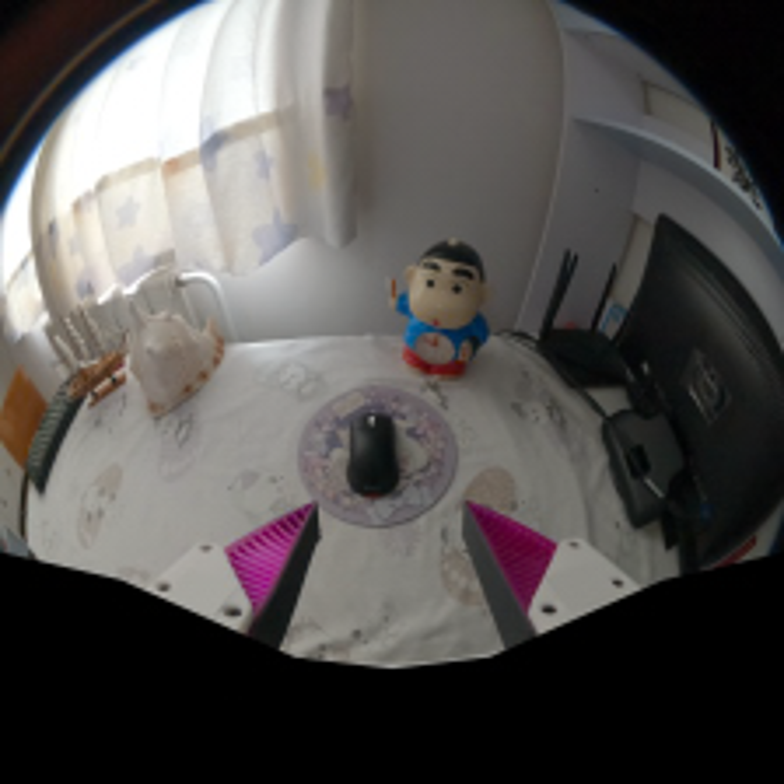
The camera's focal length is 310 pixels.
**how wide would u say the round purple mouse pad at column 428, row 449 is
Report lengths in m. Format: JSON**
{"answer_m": 0.221}

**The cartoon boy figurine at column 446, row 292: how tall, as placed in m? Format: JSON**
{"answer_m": 0.217}

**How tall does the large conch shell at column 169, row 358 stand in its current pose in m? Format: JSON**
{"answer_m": 0.144}

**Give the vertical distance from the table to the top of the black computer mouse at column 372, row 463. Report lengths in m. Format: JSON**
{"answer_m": 0.034}

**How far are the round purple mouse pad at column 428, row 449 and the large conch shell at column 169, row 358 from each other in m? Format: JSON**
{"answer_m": 0.448}

